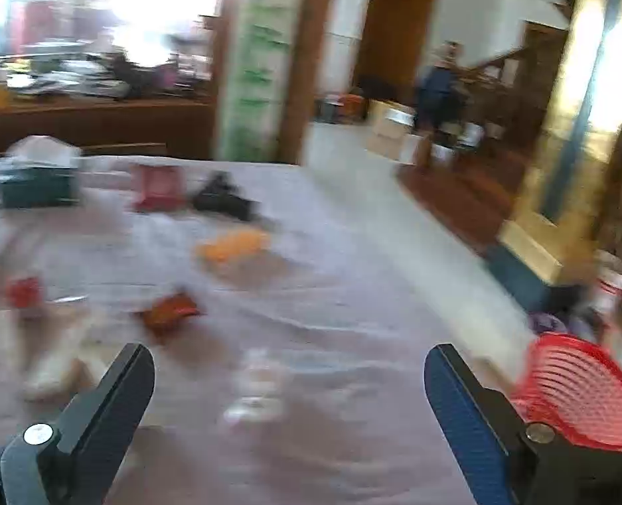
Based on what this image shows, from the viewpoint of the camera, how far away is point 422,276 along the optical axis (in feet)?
6.969

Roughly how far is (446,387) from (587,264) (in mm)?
2389

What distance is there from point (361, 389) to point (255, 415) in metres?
0.113

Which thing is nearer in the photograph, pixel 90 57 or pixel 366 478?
pixel 366 478

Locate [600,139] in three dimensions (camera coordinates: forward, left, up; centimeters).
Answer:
(153.2, -138.4, 51.7)

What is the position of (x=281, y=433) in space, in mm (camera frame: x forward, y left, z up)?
(341, 25, -162)

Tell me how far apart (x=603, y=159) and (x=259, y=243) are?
1797 millimetres

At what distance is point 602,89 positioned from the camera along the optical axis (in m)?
1.466

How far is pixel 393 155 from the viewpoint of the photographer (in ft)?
11.931

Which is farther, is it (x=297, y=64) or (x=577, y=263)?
(x=577, y=263)

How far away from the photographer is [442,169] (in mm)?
3177

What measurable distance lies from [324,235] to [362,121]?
168.57 inches

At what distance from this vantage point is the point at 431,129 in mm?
3088

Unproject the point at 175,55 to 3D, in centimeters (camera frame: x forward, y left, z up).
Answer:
(96.8, 36.1, 53.1)

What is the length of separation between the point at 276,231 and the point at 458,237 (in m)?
2.214

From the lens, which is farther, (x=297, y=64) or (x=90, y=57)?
(x=297, y=64)

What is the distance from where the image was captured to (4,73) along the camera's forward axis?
0.738 meters

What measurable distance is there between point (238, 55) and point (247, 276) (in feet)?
2.558

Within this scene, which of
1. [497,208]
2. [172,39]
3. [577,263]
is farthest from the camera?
[497,208]

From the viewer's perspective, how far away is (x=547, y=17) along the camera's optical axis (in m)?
4.028

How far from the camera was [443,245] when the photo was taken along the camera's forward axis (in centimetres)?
249.5

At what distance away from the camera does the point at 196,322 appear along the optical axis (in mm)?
438

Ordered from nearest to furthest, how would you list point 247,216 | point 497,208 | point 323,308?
point 323,308
point 247,216
point 497,208
